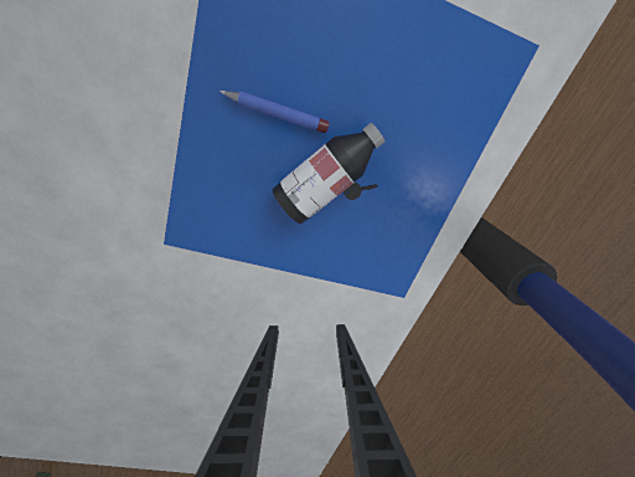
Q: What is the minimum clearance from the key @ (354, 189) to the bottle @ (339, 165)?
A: 18 mm
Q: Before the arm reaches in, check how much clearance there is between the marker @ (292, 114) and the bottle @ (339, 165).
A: 11 mm
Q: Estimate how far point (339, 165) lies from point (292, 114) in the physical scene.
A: 88 mm
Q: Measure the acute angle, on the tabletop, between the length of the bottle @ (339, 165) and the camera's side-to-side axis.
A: 39 deg
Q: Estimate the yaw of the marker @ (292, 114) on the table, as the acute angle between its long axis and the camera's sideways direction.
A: 18 deg
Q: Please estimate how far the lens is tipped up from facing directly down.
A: 27 deg
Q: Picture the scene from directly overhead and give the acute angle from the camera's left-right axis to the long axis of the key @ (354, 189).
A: 28 deg
